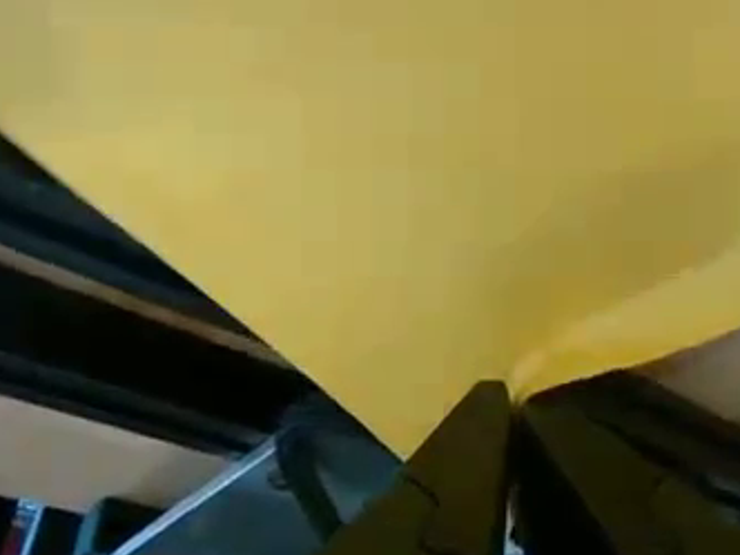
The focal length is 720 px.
In this image, point (x=355, y=1) is behind point (x=585, y=509) by roughly 4.7cm.
In this image, point (x=284, y=217) is behind point (x=469, y=47) by roughly 2.1cm.
In this image, point (x=130, y=460) is behind point (x=348, y=172) by roughly 11.4cm.
